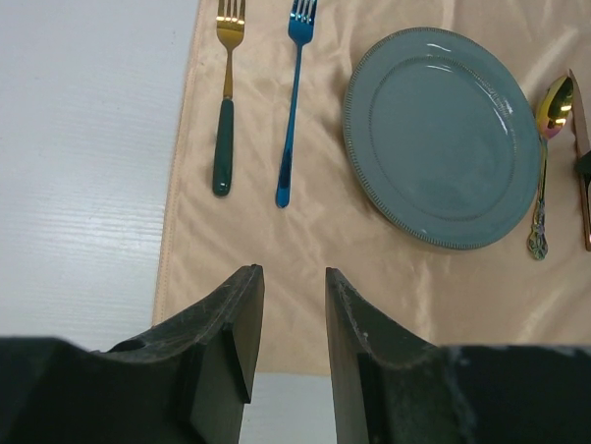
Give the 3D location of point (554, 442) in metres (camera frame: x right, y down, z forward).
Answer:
(0.019, 0.017, 0.028)

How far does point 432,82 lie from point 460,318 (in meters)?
0.233

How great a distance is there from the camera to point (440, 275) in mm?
354

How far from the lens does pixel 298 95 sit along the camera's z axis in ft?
1.127

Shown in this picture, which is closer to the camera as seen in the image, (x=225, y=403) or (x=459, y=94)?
(x=225, y=403)

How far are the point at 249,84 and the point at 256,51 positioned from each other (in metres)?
0.033

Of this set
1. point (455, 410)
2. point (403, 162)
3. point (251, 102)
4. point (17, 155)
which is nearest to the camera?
point (455, 410)

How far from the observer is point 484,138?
38.6cm

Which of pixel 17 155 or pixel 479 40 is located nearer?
pixel 17 155

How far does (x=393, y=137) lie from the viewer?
1.172 feet

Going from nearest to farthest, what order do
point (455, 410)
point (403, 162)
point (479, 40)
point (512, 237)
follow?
point (455, 410) → point (403, 162) → point (512, 237) → point (479, 40)

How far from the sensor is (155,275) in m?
0.289

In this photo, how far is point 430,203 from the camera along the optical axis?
13.93 inches

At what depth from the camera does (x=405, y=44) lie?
0.372 m

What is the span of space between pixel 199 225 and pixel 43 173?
0.116 metres

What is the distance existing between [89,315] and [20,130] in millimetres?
144

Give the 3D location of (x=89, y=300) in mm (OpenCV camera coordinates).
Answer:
(-147, 56, 275)

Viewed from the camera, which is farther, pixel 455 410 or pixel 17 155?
pixel 17 155

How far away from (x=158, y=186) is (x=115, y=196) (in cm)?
3.2

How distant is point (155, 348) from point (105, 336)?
0.787 ft

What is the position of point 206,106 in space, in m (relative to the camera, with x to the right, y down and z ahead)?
(-0.073, -0.095, 0.319)

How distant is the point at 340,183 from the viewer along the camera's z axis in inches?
13.39

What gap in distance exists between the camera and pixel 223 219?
0.308m
